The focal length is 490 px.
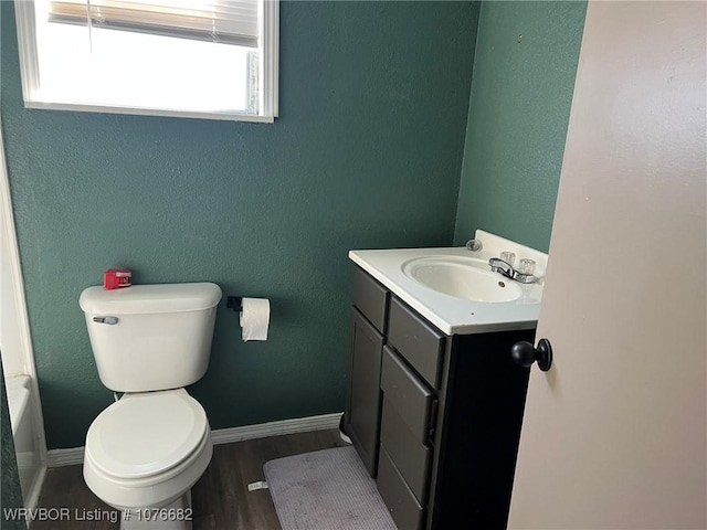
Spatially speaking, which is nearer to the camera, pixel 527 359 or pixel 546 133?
pixel 527 359

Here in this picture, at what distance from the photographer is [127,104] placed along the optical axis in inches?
67.1

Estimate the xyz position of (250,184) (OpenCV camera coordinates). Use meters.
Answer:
(-0.40, -0.31, 1.86)

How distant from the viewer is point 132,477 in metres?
1.30

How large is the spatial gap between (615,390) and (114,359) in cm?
154

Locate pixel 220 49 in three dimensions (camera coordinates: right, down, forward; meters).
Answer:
(-0.49, -0.79, 1.79)

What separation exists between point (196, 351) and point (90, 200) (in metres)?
0.65

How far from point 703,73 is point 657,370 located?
15.4 inches

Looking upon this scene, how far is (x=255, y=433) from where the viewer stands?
2143 millimetres

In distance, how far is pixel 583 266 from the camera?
2.74ft

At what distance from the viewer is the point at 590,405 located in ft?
2.68

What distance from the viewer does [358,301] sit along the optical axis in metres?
1.84

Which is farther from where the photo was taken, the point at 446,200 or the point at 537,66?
the point at 446,200

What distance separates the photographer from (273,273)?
198 cm

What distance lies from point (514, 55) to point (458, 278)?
0.84 m

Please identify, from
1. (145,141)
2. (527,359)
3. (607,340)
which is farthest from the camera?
(145,141)

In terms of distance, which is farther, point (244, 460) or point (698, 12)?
point (244, 460)

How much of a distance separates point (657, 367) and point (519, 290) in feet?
2.79

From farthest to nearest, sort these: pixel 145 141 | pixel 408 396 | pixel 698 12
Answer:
pixel 145 141
pixel 408 396
pixel 698 12

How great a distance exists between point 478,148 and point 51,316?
176 cm

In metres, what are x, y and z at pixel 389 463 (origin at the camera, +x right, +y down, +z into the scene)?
(0.12, 0.66, 1.62)

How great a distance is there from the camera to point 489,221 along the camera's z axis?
193 cm

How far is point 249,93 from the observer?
184cm
